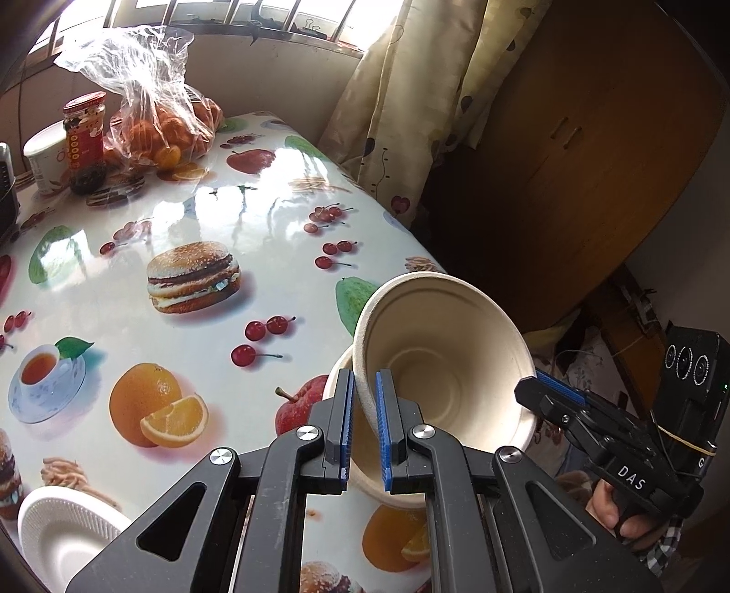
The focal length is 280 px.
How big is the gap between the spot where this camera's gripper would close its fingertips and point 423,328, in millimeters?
72

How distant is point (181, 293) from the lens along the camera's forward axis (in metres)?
0.21

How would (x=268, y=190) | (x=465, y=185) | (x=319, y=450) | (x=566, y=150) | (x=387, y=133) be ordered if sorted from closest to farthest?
(x=319, y=450)
(x=268, y=190)
(x=387, y=133)
(x=566, y=150)
(x=465, y=185)

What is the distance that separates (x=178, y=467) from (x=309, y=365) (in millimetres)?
135

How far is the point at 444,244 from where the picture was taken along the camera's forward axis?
1016mm

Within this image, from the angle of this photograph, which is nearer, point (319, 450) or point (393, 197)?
point (319, 450)

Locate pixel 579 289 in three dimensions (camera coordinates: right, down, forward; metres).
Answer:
(0.697, -0.055, 0.707)

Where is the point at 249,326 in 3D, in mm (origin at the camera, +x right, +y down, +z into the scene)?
(-96, 17, 224)

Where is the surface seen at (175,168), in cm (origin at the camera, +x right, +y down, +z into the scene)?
(-27.2, -20.1, 30.4)

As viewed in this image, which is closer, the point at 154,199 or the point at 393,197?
the point at 154,199

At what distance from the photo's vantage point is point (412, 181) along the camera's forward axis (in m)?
0.56

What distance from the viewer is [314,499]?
163mm

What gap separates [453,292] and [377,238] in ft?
0.66

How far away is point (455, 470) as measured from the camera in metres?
0.06

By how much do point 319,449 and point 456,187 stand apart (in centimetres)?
103.0

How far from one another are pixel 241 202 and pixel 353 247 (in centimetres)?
15.4

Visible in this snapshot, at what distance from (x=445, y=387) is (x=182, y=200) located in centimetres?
34.9

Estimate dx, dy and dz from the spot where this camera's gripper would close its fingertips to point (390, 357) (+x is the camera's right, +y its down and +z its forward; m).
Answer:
(0.018, -0.002, 0.048)

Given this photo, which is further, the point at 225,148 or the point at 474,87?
the point at 474,87

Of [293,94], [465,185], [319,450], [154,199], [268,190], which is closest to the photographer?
[319,450]

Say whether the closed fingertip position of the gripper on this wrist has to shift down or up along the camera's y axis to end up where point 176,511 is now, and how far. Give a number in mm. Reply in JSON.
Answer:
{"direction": "down", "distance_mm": 16}

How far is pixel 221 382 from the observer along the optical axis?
18.7 cm

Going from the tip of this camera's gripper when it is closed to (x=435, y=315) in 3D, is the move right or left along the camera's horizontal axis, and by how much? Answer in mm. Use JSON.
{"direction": "right", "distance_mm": 49}

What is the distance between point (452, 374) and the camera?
19.3 cm

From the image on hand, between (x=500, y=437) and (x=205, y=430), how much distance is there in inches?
7.83

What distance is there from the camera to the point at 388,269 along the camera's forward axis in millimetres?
333

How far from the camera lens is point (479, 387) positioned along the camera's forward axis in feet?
0.60
